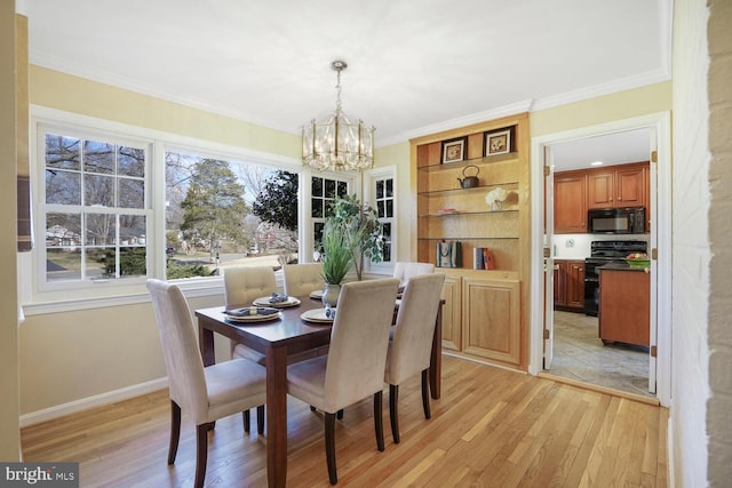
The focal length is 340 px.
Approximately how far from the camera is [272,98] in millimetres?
3154

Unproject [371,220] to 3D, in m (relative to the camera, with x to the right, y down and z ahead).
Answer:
(0.07, -0.31, 4.41)

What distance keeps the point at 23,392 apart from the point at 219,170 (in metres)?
2.27

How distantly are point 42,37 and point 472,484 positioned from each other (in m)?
3.70

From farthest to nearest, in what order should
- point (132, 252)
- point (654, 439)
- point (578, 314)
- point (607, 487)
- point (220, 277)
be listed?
1. point (578, 314)
2. point (220, 277)
3. point (132, 252)
4. point (654, 439)
5. point (607, 487)

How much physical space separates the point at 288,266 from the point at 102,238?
4.85 ft

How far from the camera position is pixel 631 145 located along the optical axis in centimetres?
442

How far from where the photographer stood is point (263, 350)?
1.73 meters

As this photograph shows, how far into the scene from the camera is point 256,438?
2.19 metres

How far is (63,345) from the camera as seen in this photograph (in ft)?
8.15

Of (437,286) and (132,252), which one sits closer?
(437,286)

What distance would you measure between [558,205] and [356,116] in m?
4.39

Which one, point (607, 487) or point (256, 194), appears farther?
point (256, 194)

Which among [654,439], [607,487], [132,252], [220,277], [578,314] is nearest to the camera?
[607,487]

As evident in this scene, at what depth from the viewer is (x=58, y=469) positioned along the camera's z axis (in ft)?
5.66

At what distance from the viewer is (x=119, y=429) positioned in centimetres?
229

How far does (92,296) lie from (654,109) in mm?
4610

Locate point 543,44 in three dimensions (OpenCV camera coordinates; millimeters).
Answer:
(1177, -1325, 2266)

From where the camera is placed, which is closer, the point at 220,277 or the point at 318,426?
the point at 318,426

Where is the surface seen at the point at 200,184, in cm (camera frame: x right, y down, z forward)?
(-162, -58, 337)

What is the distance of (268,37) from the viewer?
2.18 metres

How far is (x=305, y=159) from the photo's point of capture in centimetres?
257

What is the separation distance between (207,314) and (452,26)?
7.66 ft
